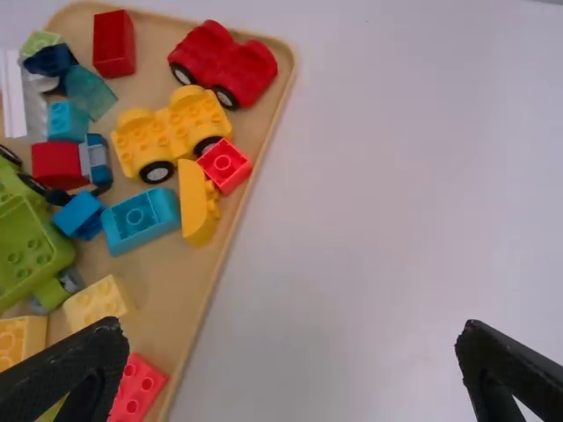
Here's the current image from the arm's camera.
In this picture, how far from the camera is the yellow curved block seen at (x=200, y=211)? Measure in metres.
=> That's 0.25 metres.
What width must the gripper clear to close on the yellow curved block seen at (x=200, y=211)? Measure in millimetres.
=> 26 millimetres, roughly.
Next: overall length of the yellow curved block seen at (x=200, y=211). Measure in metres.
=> That's around 0.06 metres.
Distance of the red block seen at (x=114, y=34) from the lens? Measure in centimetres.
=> Around 33 centimetres.
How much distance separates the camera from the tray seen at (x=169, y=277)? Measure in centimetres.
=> It's 27 centimetres away.
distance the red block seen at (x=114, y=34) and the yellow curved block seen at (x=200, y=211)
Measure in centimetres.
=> My estimate is 21 centimetres.
